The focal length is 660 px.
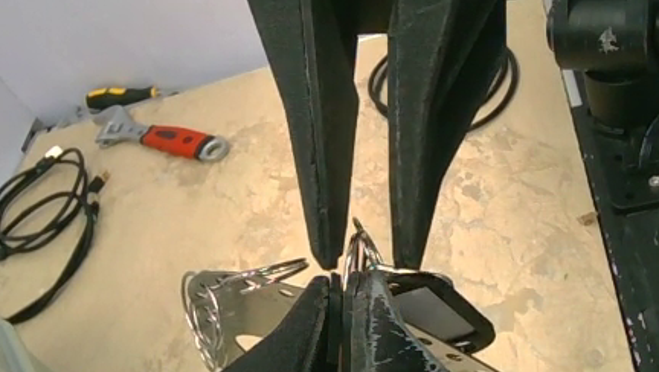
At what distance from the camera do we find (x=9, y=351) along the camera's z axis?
47.8 cm

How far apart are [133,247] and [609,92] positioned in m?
0.485

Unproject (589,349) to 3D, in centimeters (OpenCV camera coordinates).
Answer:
(17.4, 11.0, 42.6)

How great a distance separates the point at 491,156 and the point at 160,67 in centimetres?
52.7

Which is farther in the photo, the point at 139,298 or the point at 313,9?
the point at 139,298

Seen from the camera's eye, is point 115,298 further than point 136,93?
No

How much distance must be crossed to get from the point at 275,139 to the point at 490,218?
0.280 metres

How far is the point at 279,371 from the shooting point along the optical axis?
9.1 cm

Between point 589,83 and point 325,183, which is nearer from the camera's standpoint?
point 325,183

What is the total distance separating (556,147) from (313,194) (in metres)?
0.448

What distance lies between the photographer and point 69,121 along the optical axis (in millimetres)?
967

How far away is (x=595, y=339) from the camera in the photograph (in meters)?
0.429

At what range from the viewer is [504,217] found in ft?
1.721

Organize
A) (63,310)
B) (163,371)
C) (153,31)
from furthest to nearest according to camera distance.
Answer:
(153,31) → (63,310) → (163,371)

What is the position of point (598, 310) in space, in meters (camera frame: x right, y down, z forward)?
(0.187, 0.086, 0.441)

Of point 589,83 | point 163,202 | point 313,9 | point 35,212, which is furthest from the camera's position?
point 35,212

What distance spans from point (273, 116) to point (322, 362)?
2.166 feet

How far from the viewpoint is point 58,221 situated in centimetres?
76.2

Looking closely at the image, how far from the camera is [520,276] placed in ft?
1.585

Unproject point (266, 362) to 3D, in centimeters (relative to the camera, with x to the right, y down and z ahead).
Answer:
(-0.9, 2.5, 9.4)

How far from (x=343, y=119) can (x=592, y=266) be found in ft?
1.204

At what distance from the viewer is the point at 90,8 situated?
859 millimetres

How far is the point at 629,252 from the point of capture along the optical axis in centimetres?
45.6
